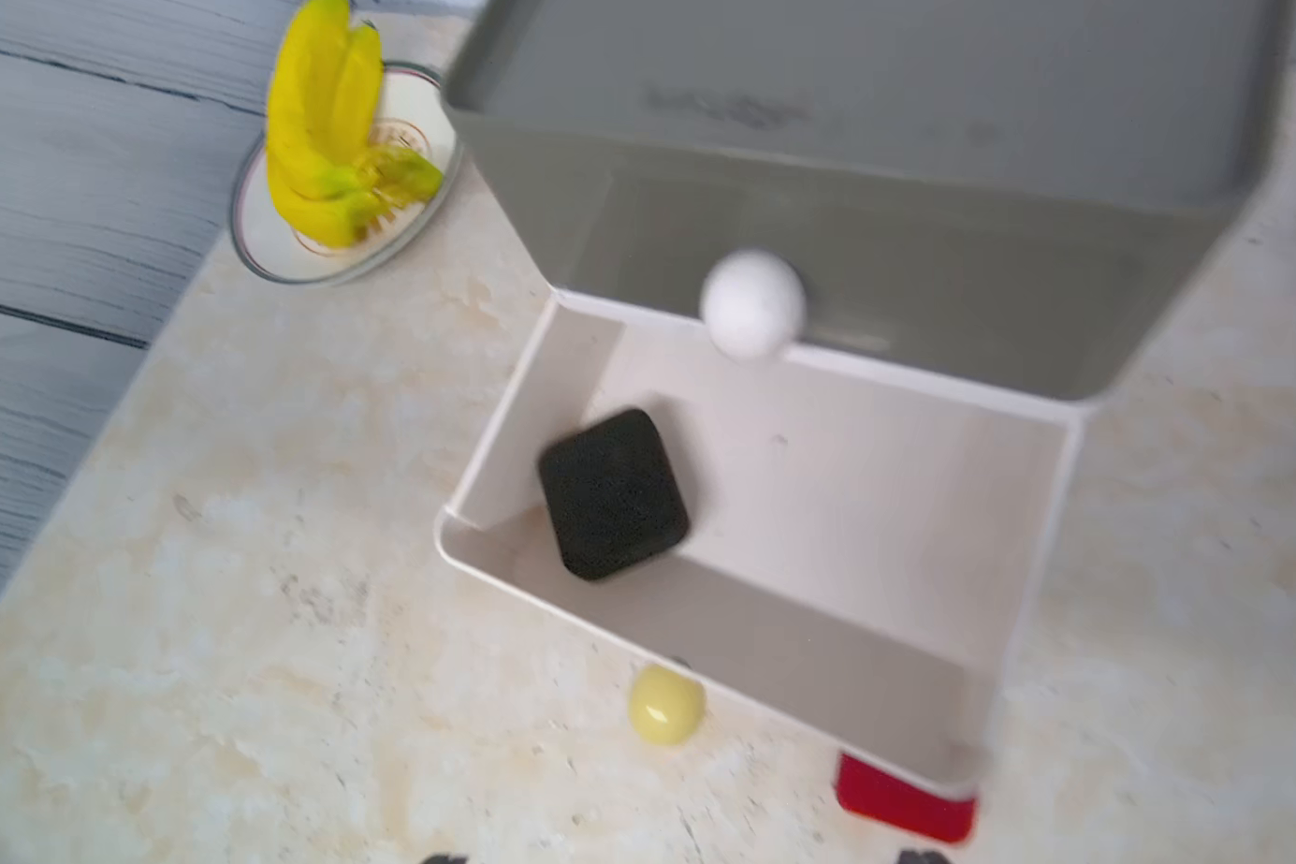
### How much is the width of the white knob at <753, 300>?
2.9 centimetres

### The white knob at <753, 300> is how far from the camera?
17.0 centimetres

